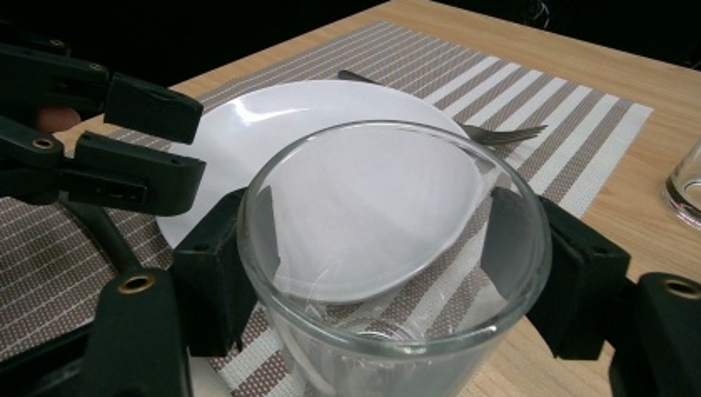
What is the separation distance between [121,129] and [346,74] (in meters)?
0.197

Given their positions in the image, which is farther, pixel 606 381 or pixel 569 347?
pixel 606 381

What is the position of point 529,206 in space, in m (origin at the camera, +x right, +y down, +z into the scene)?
(0.038, 0.002, 0.077)

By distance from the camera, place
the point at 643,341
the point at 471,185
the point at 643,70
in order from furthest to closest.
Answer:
1. the point at 643,70
2. the point at 471,185
3. the point at 643,341

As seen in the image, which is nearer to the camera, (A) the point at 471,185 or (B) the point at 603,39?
(A) the point at 471,185

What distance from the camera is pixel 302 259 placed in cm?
11.5

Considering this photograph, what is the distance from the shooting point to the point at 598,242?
71 mm

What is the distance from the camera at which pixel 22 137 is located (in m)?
0.108

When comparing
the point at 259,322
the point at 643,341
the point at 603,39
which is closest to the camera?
the point at 643,341

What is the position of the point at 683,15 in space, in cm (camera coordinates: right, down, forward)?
(107.7, -59.2, 117.4)

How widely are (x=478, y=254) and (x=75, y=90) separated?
0.576 ft

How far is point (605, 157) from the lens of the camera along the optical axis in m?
0.258

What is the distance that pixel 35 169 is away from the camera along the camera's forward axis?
0.353 ft

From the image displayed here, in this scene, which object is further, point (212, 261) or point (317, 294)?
point (317, 294)

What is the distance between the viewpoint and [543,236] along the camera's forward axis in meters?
0.071

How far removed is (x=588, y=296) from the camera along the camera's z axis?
0.231ft

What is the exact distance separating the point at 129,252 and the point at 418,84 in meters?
0.267

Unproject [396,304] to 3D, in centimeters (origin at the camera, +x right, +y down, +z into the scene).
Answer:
(1.9, 4.3, 14.8)

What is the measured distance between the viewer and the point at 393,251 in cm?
12.6

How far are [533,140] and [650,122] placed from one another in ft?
0.344

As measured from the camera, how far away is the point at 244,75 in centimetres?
35.0

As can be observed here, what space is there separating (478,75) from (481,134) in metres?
0.103

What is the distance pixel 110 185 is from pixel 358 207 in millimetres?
85
